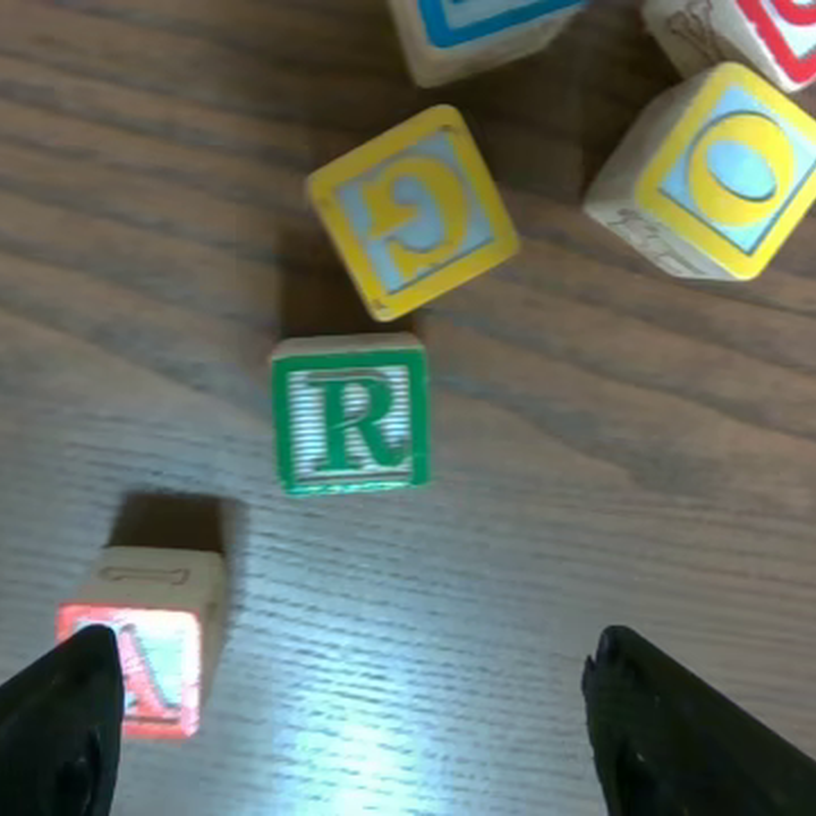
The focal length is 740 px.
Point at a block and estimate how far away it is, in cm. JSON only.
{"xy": [153, 647], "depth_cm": 15.1}
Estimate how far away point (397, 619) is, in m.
0.183
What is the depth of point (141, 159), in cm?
16.1
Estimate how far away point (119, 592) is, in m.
0.155
